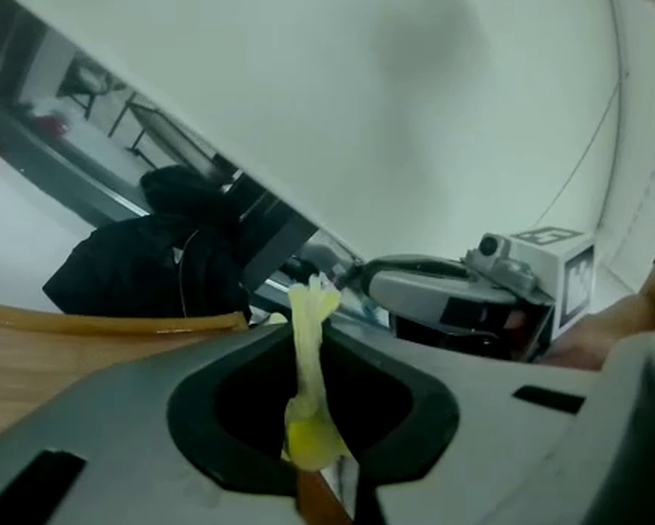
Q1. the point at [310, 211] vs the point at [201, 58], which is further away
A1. the point at [310, 211]

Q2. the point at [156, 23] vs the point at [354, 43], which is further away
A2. the point at [354, 43]

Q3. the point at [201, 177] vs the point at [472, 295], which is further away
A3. the point at [201, 177]

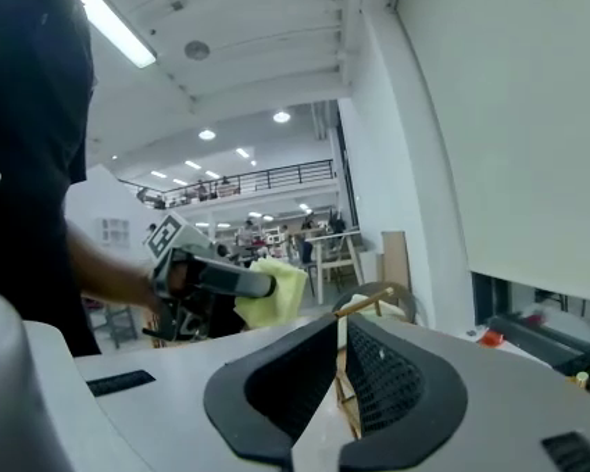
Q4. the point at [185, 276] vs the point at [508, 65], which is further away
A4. the point at [508, 65]

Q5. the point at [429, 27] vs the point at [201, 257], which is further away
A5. the point at [429, 27]

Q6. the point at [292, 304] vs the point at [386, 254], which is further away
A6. the point at [386, 254]

